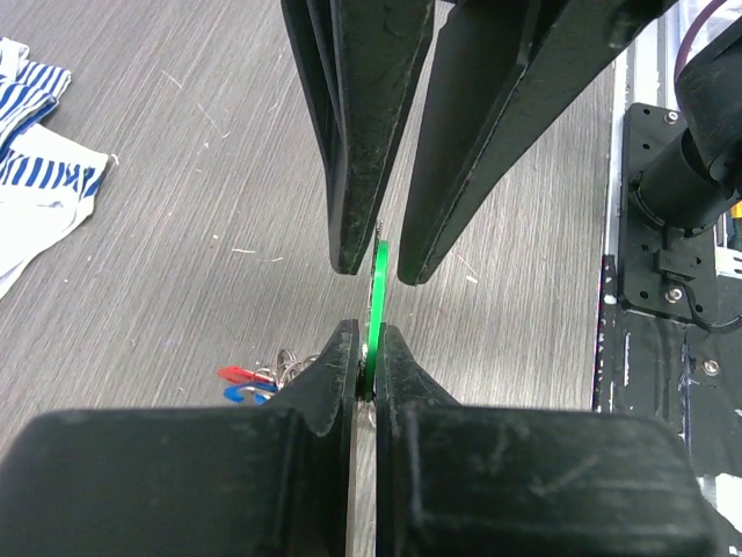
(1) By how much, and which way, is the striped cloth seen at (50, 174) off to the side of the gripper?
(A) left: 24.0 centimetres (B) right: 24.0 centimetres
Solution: A
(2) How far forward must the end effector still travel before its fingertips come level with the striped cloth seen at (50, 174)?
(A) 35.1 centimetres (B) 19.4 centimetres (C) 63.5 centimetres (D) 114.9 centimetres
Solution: B
